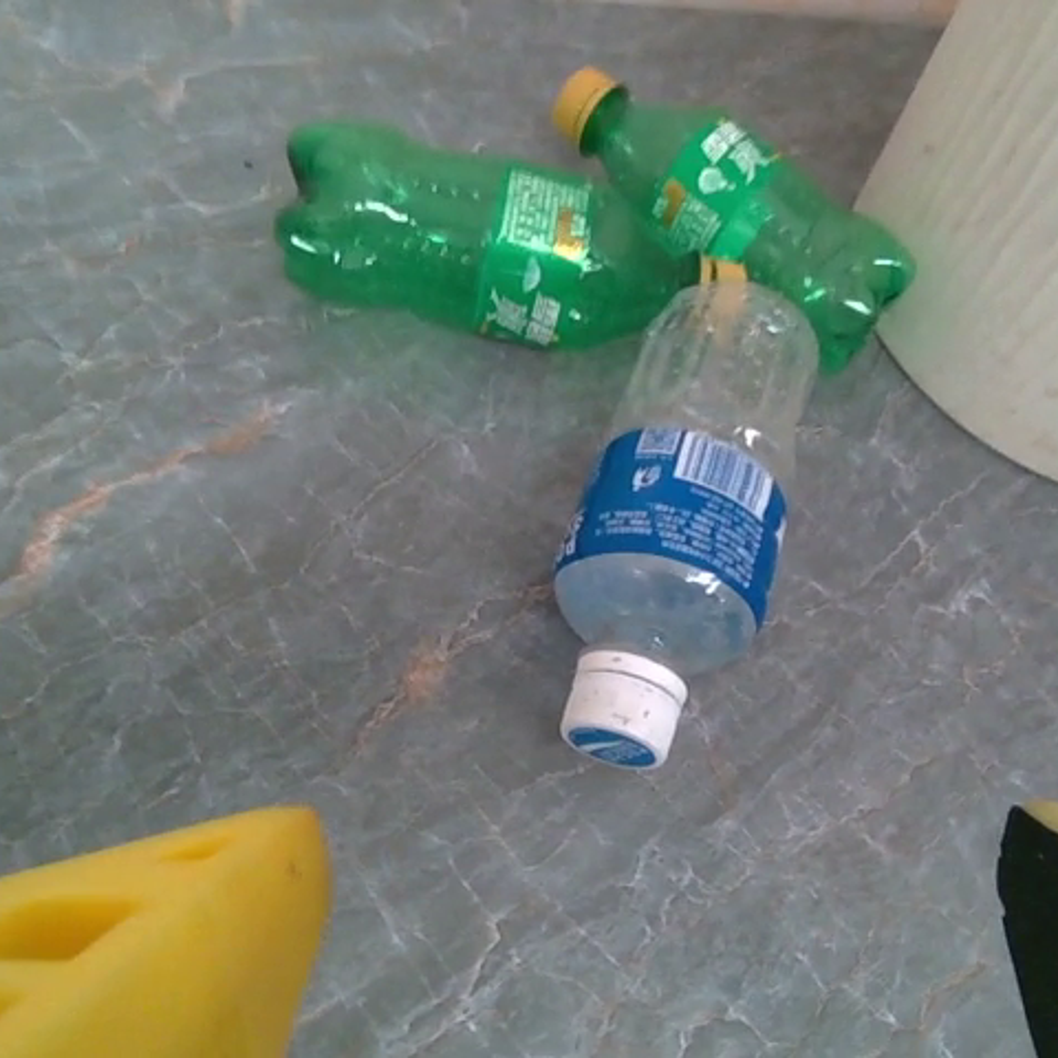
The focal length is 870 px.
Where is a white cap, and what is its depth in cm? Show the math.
Pixel: (627, 699)
Opposite edges: (571, 692), (676, 727)
Span in pixels = sqrt((676 - 571)**2 + (727 - 692)**2) = 111 px
Physical span ~ 2.9 cm
Depth = focal length * physical span / span in pixels = 870 * 2.9 / 111 = 22.7 cm
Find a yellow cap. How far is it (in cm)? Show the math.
Pixel: (589, 87)
Opposite edges: (560, 131), (602, 71)
Span in pixels = sqrt((602 - 560)**2 + (131 - 71)**2) = 73 px
Physical span ~ 2.9 cm
Depth = focal length * physical span / span in pixels = 870 * 2.9 / 73 = 34.6 cm
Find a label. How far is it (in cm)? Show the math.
Pixel: (686, 497)
Opposite edges: (588, 489), (779, 542)
Span in pixels = sqrt((779 - 588)**2 + (542 - 489)**2) = 198 px
Physical span ~ 5.8 cm
Depth = focal length * physical span / span in pixels = 870 * 5.8 / 198 = 25.5 cm
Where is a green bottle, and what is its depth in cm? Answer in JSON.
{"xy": [710, 188], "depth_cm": 32.5}
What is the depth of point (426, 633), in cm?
26.4
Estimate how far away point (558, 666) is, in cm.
27.2
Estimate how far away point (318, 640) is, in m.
0.254
